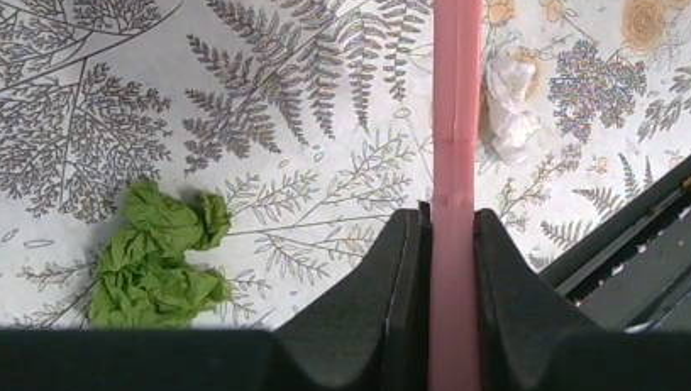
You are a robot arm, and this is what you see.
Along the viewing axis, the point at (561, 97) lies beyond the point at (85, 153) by 115 mm.
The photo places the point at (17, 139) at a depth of 267 mm.
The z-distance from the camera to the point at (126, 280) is 288 mm.
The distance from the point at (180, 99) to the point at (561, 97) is 211 mm.
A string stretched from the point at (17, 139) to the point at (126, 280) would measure 63 mm.
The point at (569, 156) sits 407 mm from the camera.
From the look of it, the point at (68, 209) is 281 mm from the camera.
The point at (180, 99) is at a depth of 290 mm.
